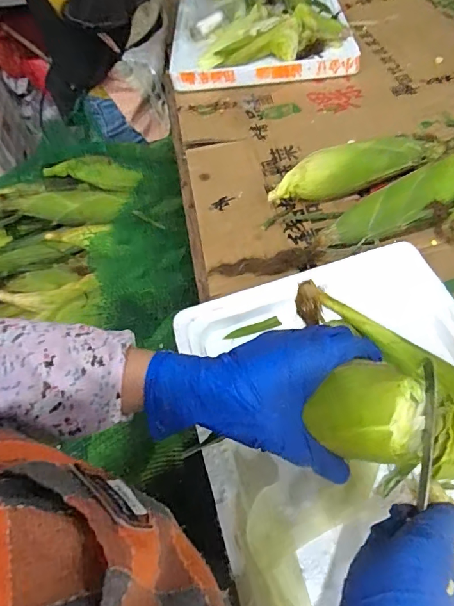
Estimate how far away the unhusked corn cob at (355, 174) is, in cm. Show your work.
Edges: (267, 197), (444, 147)
Real size ≈ 27.7 cm
Size in the image = √((444 - 267)² + (197 - 147)²) = 184 px
Focal length ≈ 430 px
Depth = focal length · real size / size in the image = 430 · 27.7 / 184 = 64.7 cm
